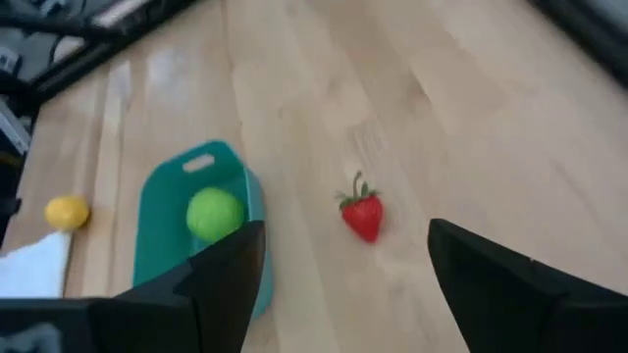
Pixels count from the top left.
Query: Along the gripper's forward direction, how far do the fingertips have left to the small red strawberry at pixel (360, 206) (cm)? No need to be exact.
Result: ~12 cm
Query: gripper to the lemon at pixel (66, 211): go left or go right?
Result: Left
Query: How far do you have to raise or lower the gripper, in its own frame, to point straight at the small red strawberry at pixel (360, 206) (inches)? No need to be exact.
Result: Down 2 in
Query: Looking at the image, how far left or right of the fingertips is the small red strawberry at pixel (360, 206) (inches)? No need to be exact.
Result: Right 1 in
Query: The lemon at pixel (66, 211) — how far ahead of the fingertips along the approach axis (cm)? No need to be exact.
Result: ~24 cm
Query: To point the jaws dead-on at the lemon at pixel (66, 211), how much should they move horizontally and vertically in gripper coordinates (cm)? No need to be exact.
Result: Left 31 cm, then down 11 cm
